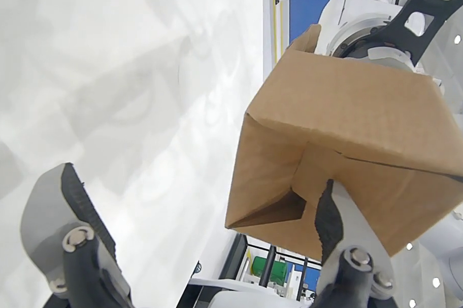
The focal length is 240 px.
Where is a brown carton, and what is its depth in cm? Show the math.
Pixel: (377, 129)
Edges: (246, 114), (451, 209)
Span in pixels = √((451 − 246)² + (209 − 114)²) = 226 px
Physical span ≈ 7.8 cm
Distance from the camera = focal length × physical span ÷ span in pixels = 240 × 7.8 ÷ 226 = 8.3 cm
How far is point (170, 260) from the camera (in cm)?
33.3
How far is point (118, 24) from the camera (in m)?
0.186
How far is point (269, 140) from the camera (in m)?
0.094
